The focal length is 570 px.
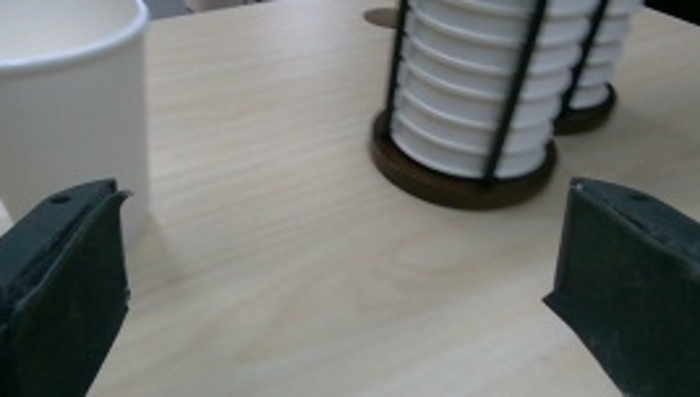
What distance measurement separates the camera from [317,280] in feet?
0.855

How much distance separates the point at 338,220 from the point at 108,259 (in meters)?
0.210

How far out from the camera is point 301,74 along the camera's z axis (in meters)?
0.413

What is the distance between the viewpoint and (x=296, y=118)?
366mm

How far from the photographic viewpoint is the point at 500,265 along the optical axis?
0.277 metres

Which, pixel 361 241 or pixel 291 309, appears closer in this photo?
pixel 291 309

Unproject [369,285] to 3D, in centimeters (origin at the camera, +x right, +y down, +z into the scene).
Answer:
(0.8, 3.9, 26.1)

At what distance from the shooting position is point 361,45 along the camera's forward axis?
46.0 centimetres

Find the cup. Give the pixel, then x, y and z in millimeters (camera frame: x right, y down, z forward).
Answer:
(37, 90), at (-107, -37, 184)

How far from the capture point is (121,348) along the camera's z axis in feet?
0.730

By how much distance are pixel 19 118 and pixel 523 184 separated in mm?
240

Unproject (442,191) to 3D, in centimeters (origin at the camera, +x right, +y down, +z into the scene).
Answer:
(4.8, -0.4, 30.2)

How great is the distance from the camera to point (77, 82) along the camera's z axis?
0.190 meters

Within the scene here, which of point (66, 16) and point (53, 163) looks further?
point (66, 16)

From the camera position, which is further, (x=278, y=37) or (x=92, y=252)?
(x=278, y=37)

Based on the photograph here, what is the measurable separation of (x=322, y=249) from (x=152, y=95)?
18.6 cm

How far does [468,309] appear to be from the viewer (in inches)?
10.05

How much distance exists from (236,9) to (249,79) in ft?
0.461
